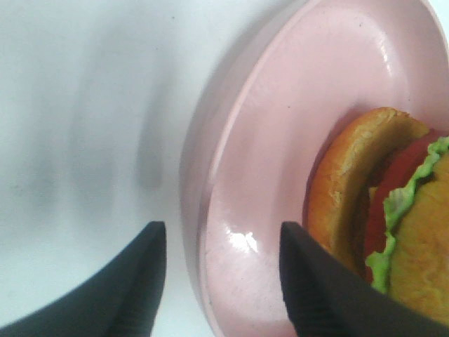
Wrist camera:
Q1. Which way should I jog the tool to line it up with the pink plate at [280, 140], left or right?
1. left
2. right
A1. 2. right

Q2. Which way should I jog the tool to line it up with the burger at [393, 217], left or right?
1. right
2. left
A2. 1. right

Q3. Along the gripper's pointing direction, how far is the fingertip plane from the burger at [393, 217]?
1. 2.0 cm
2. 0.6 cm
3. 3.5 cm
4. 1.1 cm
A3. 3. 3.5 cm

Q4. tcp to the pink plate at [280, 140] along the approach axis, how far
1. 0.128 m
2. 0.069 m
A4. 2. 0.069 m

